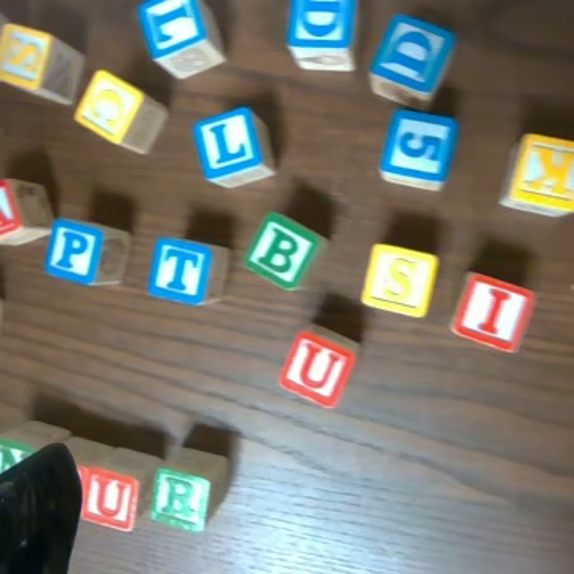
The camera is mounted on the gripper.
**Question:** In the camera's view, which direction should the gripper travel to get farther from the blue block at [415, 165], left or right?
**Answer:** left

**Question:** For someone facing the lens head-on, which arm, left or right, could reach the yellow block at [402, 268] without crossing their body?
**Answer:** left

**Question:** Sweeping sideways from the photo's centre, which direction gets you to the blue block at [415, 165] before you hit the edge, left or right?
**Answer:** right

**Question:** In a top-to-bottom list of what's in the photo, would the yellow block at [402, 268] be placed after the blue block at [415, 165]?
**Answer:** yes

